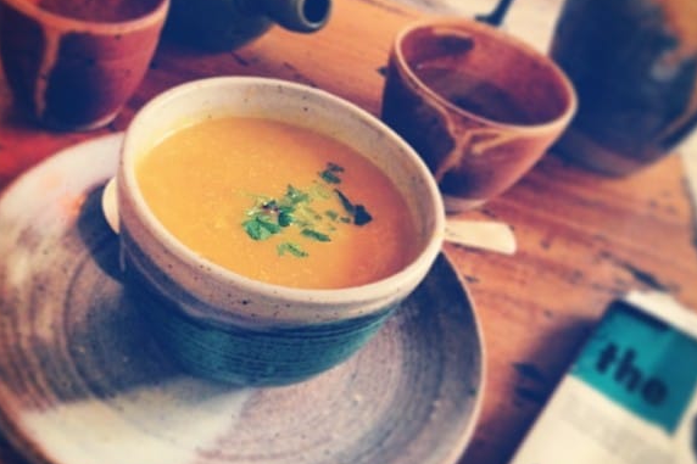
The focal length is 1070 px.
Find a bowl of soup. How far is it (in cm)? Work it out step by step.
Position in the image: (271, 225)
Opposite edges: (117, 186), (429, 267)
Span in the image = sqrt((429 - 117)**2 + (267 - 186)**2) = 322 px
Actual span ~ 14.5 cm
Depth = focal length * actual span / span in the image = 1070 * 14.5 / 322 = 48.2 cm
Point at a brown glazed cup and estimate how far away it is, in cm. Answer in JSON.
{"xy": [76, 27], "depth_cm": 47.9}
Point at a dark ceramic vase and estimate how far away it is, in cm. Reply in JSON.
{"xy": [648, 22], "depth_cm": 59.8}
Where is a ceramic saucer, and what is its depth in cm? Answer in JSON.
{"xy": [201, 424], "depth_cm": 46.0}
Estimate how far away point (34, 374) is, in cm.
44.5
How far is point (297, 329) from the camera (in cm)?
42.4
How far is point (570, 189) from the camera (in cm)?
68.7
